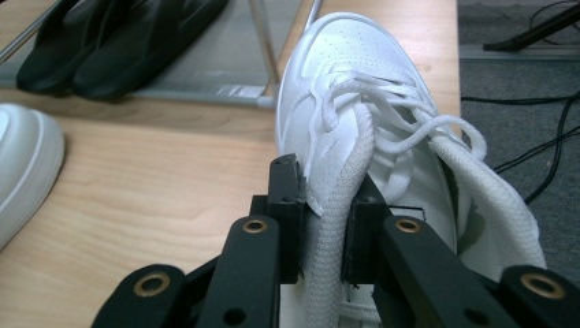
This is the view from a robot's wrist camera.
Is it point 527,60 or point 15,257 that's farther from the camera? point 527,60
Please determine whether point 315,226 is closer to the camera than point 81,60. yes
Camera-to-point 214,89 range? 326 mm
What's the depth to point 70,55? 360 mm
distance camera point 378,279 77 mm
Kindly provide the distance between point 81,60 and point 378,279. 422 mm
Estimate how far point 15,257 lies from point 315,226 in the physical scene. 314 mm
